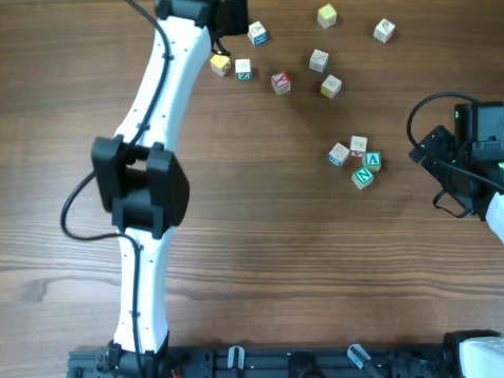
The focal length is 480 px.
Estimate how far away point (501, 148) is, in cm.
61.0
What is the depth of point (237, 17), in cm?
78.9
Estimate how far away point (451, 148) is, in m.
0.734
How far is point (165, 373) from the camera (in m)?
0.719
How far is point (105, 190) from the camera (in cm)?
57.6
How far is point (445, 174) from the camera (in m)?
0.719
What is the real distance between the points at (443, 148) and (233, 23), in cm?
39.0
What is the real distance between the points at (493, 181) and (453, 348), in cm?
28.4
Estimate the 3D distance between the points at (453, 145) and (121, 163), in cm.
48.1
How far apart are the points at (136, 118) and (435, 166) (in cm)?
44.6
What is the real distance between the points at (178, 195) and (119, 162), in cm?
8.4
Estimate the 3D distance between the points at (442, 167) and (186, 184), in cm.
38.7
